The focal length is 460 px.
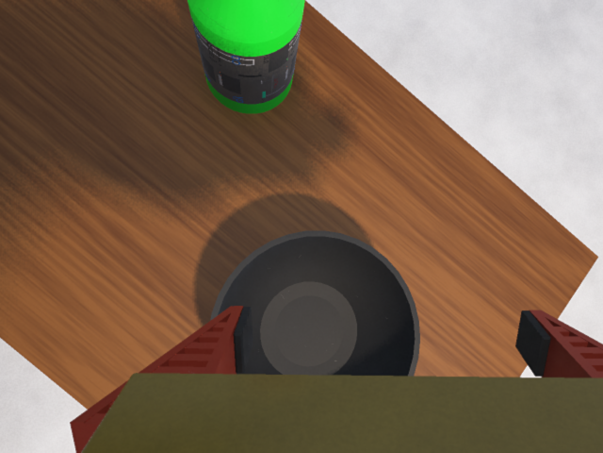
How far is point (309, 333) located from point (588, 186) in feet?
0.726

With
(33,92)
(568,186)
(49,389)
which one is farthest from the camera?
(568,186)

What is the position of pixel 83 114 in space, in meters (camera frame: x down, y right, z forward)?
(-0.066, -0.128, 0.282)

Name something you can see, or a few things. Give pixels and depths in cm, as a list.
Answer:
- bowl [324,308]: 27.3 cm
- bottle [248,49]: 21.6 cm

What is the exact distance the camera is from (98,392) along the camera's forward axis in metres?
0.259

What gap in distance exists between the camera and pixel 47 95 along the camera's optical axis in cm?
28.2

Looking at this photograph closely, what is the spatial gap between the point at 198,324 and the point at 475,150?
0.210m

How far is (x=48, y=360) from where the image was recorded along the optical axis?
0.260 metres

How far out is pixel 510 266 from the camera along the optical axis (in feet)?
0.958

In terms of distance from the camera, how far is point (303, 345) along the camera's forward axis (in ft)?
0.881

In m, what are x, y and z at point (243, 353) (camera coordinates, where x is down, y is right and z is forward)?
(0.033, -0.015, 0.121)

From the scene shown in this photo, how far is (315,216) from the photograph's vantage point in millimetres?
285

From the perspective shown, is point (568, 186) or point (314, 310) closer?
point (314, 310)

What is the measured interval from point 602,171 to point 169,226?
0.297m

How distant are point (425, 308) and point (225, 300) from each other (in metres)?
0.126

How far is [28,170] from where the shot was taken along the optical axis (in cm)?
27.4

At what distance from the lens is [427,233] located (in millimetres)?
290

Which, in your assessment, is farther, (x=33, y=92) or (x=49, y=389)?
(x=33, y=92)
